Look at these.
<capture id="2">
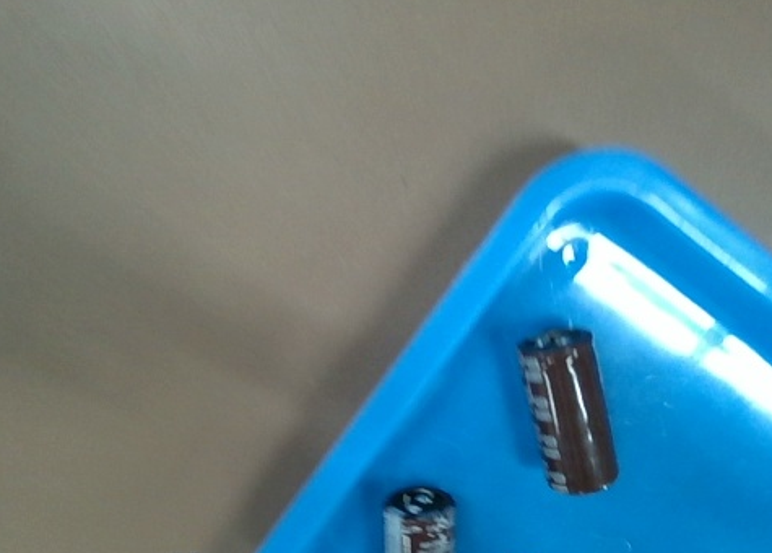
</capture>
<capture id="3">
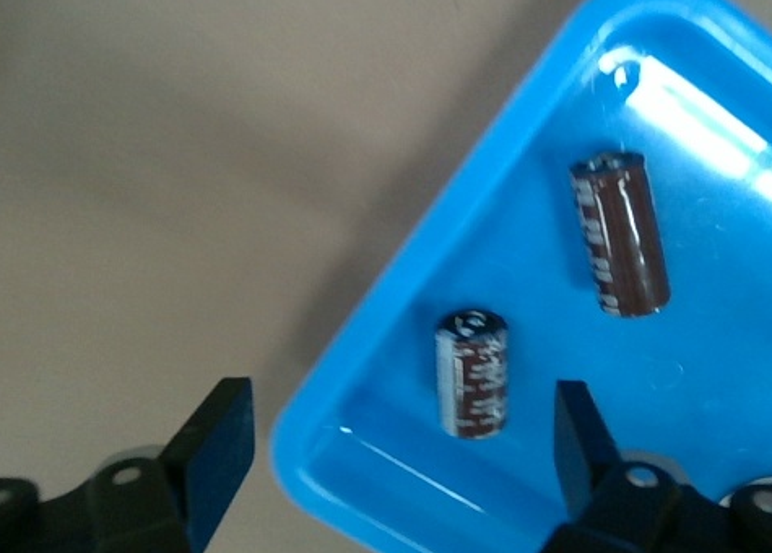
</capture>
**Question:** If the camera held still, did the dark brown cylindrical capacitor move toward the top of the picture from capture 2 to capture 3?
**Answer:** yes

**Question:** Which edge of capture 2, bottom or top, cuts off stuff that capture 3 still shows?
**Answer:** bottom

